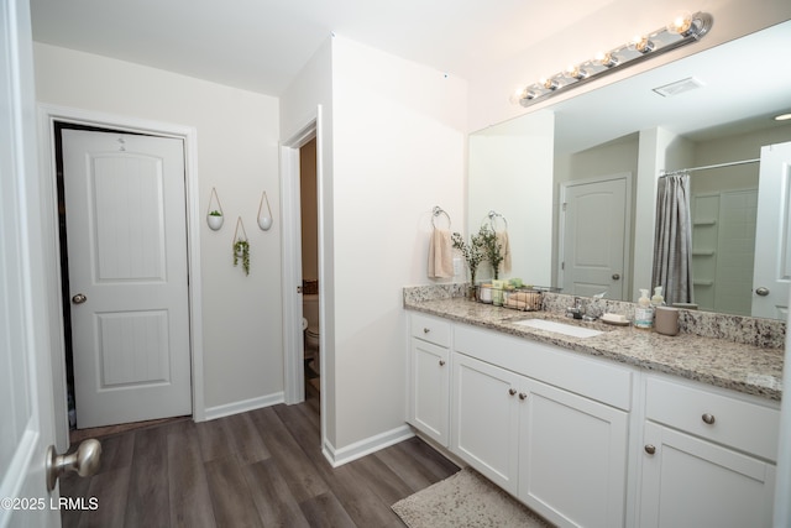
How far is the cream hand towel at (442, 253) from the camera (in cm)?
231.8
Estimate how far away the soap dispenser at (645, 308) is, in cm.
158.1
